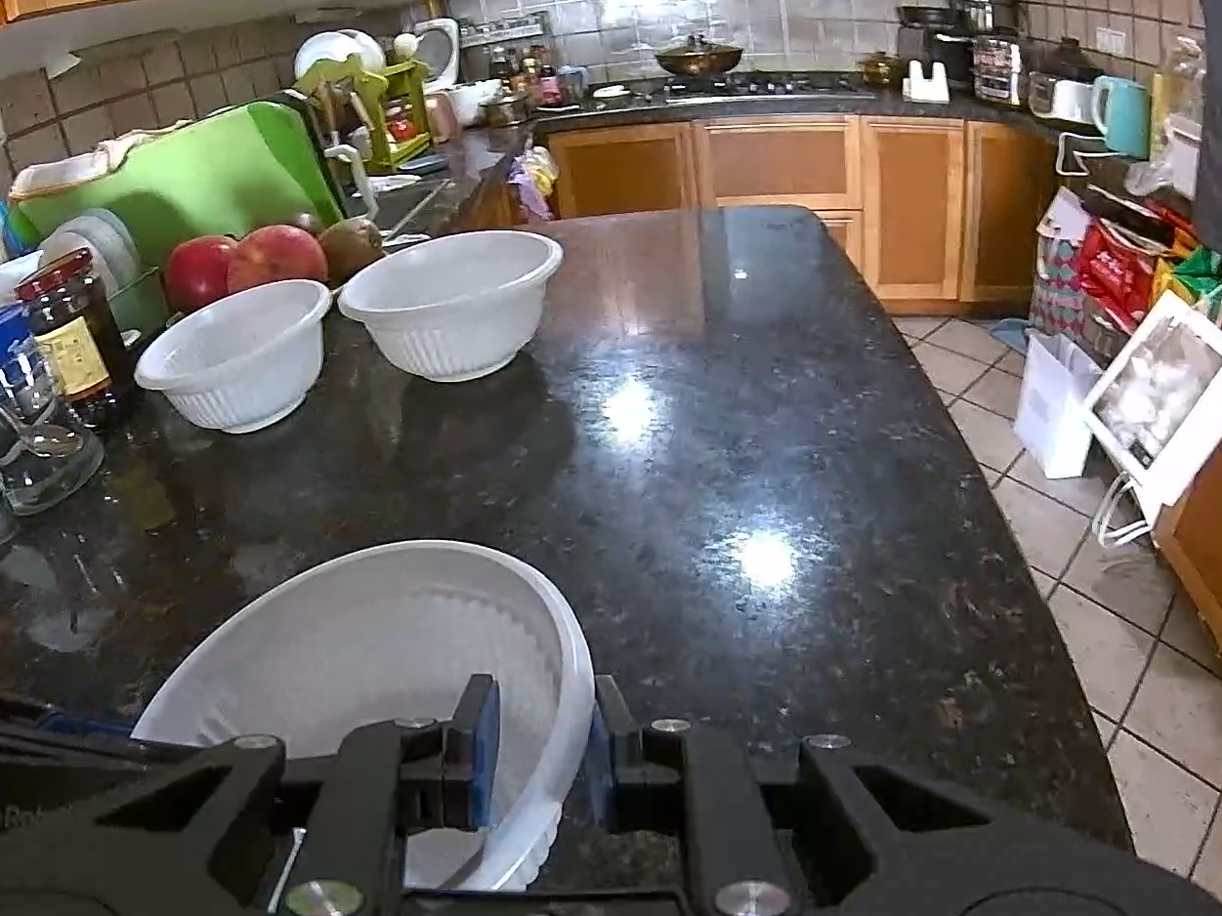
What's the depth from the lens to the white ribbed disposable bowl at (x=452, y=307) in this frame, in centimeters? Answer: 35.2
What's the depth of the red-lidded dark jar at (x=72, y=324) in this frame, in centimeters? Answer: 42.0
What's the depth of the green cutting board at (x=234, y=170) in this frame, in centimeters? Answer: 63.0
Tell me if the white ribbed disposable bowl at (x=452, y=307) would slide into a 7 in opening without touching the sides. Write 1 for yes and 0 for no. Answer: 1
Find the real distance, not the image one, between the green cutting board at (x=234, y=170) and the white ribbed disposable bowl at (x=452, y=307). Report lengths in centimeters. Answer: 45.6
